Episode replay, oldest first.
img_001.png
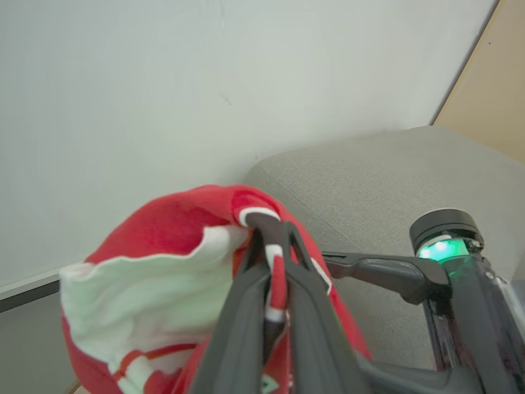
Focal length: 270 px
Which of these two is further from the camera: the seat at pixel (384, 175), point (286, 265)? the seat at pixel (384, 175)
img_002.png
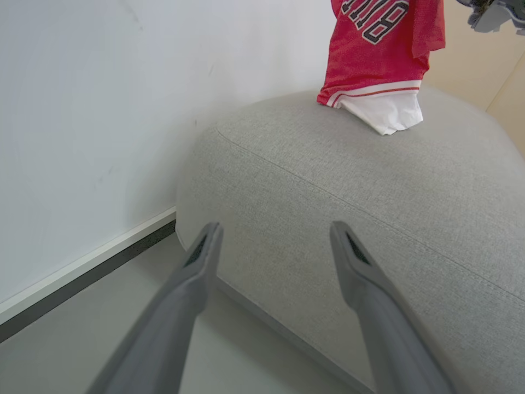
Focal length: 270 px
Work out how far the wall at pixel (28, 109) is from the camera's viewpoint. 29.9 cm
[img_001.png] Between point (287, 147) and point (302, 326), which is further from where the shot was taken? point (287, 147)
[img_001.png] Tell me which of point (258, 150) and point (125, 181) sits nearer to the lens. point (125, 181)
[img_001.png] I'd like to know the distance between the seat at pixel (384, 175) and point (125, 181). 57.9 cm
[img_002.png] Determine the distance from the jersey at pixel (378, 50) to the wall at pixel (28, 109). 44.4 cm
